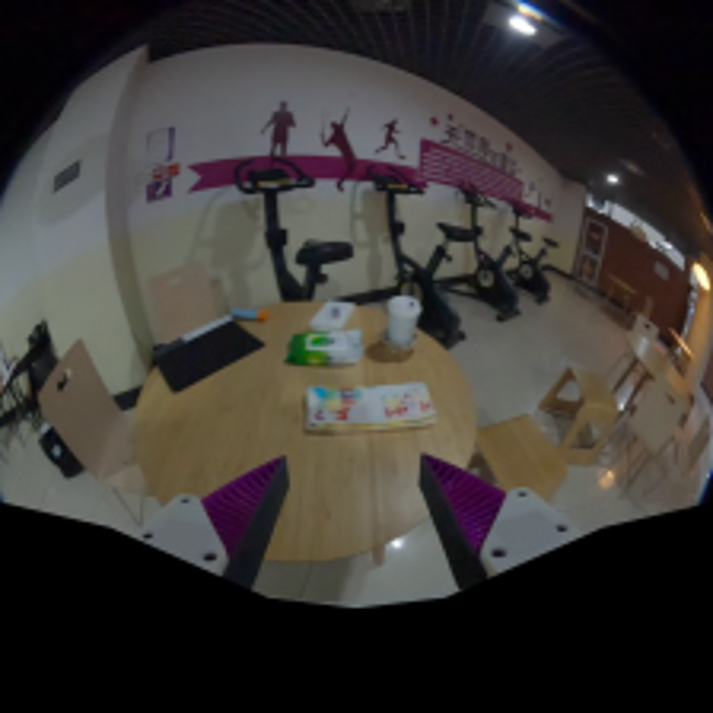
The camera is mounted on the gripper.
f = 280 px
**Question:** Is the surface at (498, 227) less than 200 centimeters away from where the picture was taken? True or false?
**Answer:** False

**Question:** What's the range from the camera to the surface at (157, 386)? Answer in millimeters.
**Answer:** The surface at (157, 386) sits 621 millimeters from the camera.

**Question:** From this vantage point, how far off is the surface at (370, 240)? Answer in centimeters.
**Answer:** The range from the camera to the surface at (370, 240) is 263.5 centimeters.

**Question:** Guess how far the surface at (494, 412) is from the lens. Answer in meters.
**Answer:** The surface at (494, 412) has a depth from the camera of 1.766 meters.

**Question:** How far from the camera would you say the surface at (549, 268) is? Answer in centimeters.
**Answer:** The surface at (549, 268) has a depth from the camera of 584.6 centimeters.

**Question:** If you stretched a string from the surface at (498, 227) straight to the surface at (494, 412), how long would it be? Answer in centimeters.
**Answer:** The direct distance between the surface at (498, 227) and the surface at (494, 412) works out to 336.4 centimeters.

